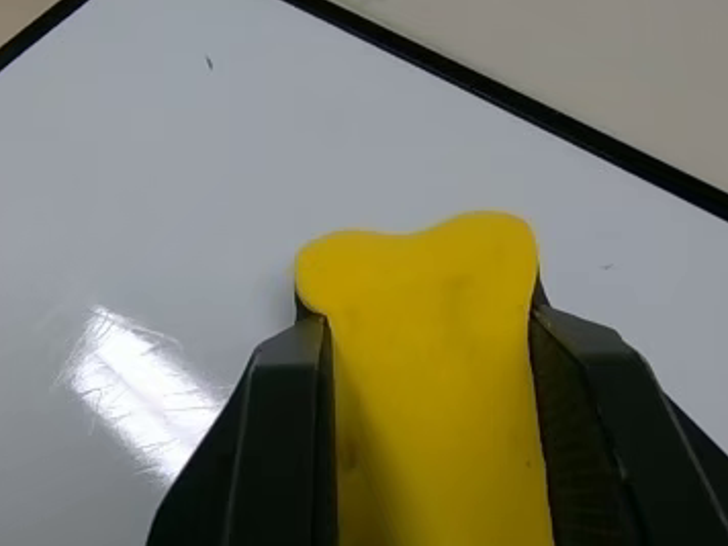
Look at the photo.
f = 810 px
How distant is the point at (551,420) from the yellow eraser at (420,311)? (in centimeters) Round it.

About 2 centimetres.

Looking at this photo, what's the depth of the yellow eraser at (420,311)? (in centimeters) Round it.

About 10 centimetres.

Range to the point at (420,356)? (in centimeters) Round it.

About 10 centimetres.

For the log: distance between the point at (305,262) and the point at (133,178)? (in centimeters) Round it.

About 4 centimetres.

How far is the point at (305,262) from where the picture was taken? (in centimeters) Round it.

About 11 centimetres.

